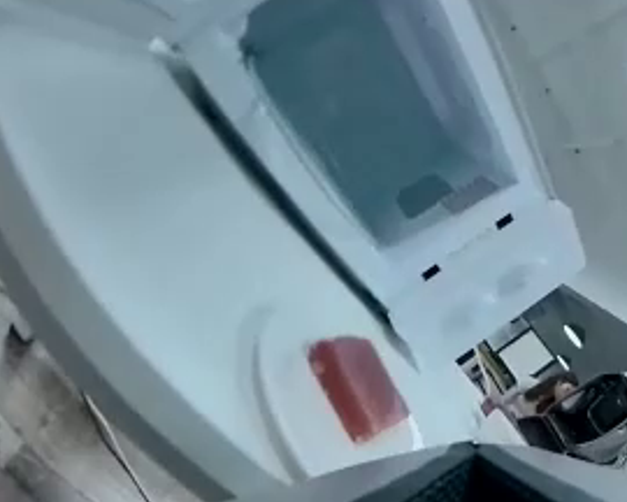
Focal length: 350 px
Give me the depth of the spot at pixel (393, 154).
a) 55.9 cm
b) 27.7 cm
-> a)
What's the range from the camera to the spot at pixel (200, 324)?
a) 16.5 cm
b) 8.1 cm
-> a)
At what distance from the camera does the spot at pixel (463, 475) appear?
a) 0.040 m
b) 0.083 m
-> b)
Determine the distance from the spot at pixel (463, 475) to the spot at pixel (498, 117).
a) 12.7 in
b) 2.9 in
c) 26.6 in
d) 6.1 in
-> a)
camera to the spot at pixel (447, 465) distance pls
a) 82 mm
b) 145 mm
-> a)
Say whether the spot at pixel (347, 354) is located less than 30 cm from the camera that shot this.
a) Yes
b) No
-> a)
